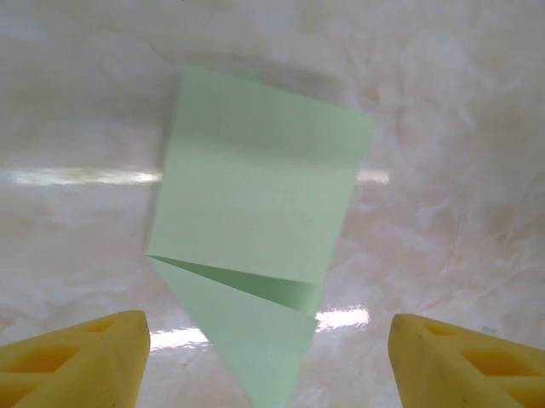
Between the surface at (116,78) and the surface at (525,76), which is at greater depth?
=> That's the surface at (525,76).
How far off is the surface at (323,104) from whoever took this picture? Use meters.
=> 0.185 metres or so.
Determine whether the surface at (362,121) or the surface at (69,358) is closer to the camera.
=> The surface at (69,358) is closer.
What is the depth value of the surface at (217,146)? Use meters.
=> Around 0.175 metres.
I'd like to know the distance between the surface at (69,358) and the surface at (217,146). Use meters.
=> That's roughly 0.123 metres.
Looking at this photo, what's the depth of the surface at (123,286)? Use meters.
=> I'd estimate 0.176 metres.
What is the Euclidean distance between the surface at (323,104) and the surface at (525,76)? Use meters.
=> About 0.140 metres.
